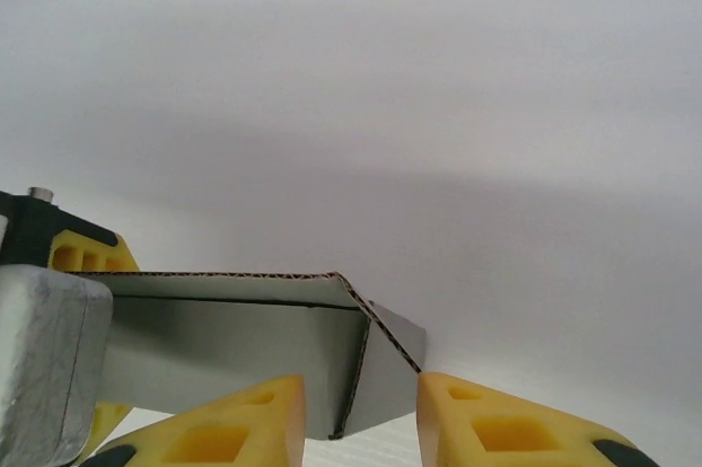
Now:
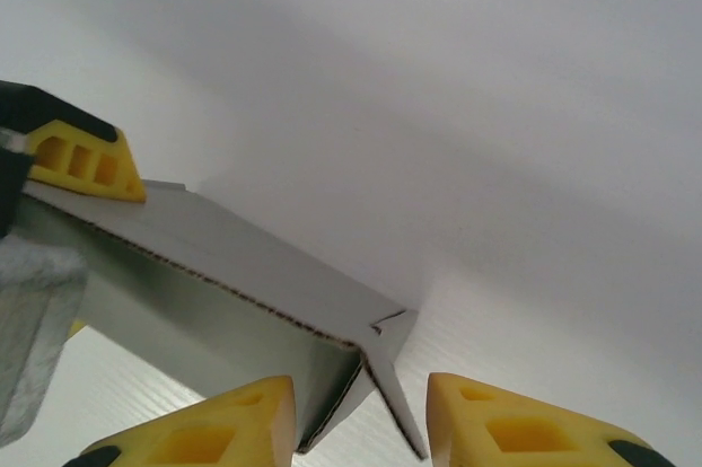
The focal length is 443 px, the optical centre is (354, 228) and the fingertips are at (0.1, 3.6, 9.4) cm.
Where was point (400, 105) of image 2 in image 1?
[365, 166]
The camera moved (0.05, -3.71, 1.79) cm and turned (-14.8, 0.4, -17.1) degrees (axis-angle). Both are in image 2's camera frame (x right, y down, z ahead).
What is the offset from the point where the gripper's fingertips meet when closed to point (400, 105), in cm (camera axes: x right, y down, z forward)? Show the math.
In image 1: (365, 166)
Lens distortion: small
With the camera's turn undone = (365, 166) rotated by (14.8, -0.4, 17.1) degrees = (399, 50)
Parallax in y = 50 - 105 = -55 px
Pixels from centre = 50 - 228 = -178 px
Depth = (focal length * move down - pixels from centre * move ahead) / parallax = (443 * (-3.71) - (-178) * 1.79) / (-55) = (-1643.53 - (-318.62)) / (-55) = -1324.91 / (-55) = 24.1 cm
Right of the camera = (x - centre x) * depth / focal length = (400 - 354) * 24.1 / 443 = 2.5 cm
Down from the camera = (y - centre y) * depth / focal length = (105 - 228) * 24.1 / 443 = -6.7 cm
Offset = (right, down, depth) - fingertips = (2.5, -6.7, 24.1) - (0.1, 3.6, 9.4) = (2.4, -10.3, 14.7) cm
Between the fingers? no
